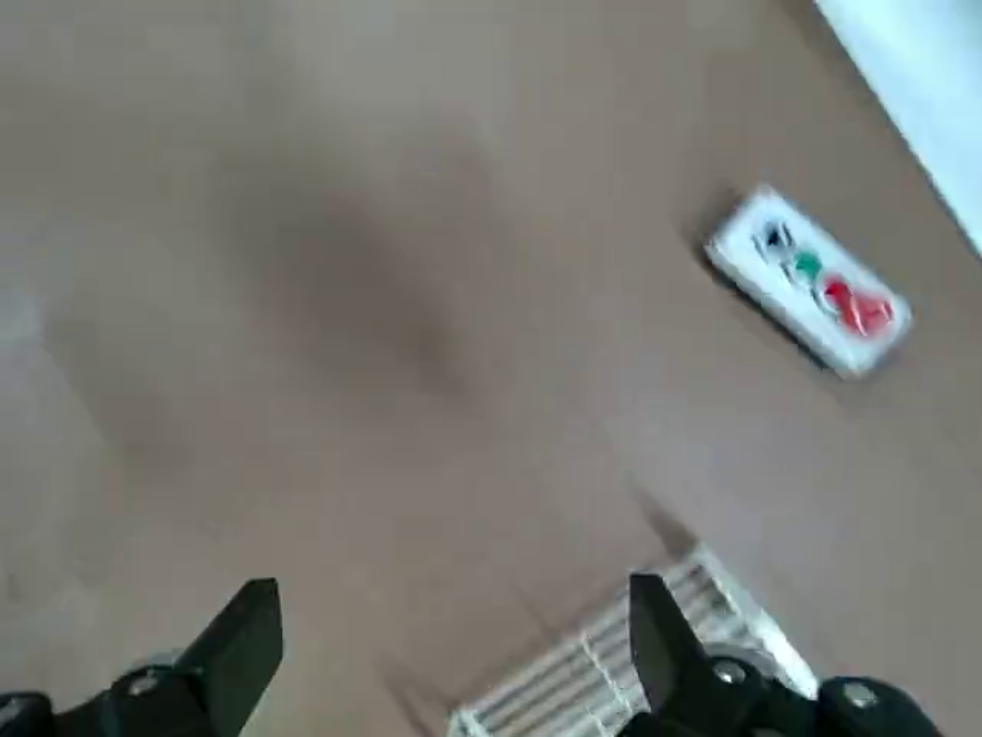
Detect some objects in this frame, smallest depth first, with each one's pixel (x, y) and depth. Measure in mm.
- white rectangular box: [789, 264]; 521 mm
- white sheet: [922, 59]; 569 mm
- white metal wire rack: [586, 685]; 600 mm

